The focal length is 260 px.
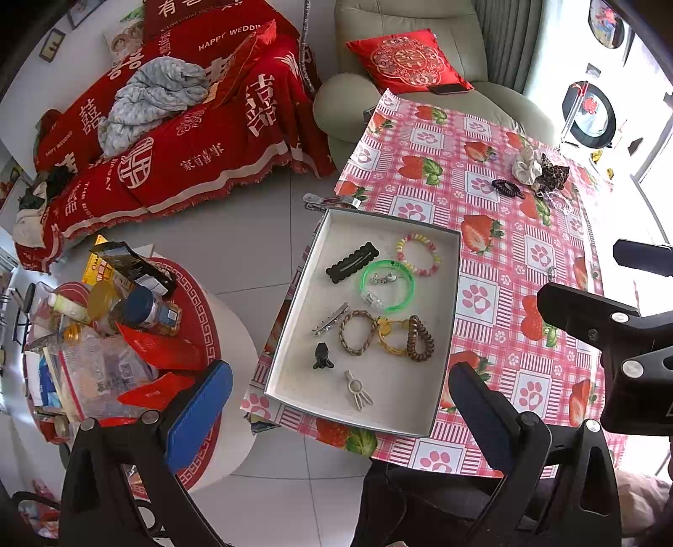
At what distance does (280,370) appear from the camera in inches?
13.17

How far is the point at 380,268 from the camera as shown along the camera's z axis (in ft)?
1.238

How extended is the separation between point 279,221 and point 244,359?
0.650 metres

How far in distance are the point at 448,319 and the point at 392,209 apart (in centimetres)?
20.9

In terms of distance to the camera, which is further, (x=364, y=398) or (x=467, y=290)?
(x=467, y=290)

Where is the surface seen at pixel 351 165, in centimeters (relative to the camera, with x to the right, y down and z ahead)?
(2.4, -23.8, 46.6)

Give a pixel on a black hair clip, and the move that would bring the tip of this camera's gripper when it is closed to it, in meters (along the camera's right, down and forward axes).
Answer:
(352, 262), offset (0.020, -0.072, 0.251)

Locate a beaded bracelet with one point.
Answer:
(419, 255)

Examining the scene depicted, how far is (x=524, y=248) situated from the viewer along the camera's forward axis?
37.5 cm

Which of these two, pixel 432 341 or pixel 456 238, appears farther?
pixel 456 238

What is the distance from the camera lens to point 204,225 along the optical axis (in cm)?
114.8

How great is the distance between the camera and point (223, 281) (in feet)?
3.371

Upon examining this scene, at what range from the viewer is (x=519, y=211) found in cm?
40.6

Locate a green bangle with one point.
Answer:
(388, 286)

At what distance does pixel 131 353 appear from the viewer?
44.7 cm

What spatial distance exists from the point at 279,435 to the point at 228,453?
0.262m

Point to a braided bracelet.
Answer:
(358, 333)

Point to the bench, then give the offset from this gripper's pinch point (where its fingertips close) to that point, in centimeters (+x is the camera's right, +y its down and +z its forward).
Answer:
(484, 295), offset (22.1, -2.4, 22.1)

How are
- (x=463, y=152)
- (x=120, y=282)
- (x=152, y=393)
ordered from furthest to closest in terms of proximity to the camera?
(x=120, y=282)
(x=463, y=152)
(x=152, y=393)

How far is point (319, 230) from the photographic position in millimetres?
384

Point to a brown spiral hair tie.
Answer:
(421,339)

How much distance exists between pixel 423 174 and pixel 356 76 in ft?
2.439

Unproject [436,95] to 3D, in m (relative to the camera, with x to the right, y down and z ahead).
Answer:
(0.374, -0.743, 0.747)
